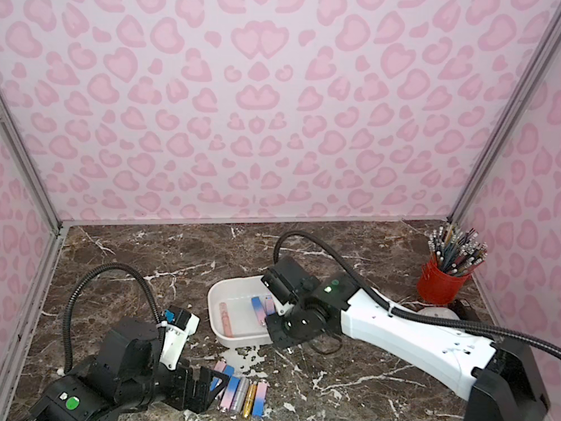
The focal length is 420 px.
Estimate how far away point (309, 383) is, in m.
0.924
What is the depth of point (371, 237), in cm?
120.3
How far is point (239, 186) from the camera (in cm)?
118.9
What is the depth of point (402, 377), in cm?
92.8
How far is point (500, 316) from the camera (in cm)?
107.9
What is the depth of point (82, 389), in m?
0.519
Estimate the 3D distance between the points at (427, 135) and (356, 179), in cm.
20.5
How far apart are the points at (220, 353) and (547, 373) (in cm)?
72.6
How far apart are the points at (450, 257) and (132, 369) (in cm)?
79.4
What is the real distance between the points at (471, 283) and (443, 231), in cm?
20.6
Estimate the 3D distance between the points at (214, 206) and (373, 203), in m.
0.470
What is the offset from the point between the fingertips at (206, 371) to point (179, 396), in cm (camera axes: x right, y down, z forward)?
-3.4, 1.0, -10.1
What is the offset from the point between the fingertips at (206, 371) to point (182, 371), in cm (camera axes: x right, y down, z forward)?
-2.9, -2.7, -10.3
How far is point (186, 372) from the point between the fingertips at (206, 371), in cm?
11.3
